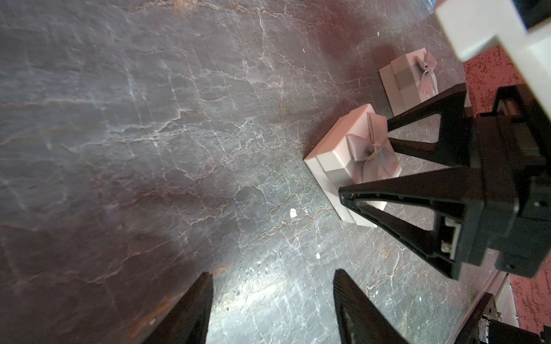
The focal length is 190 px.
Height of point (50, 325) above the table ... 0 mm.
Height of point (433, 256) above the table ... 76 mm.
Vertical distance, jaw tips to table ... 42 mm.
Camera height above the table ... 128 mm.
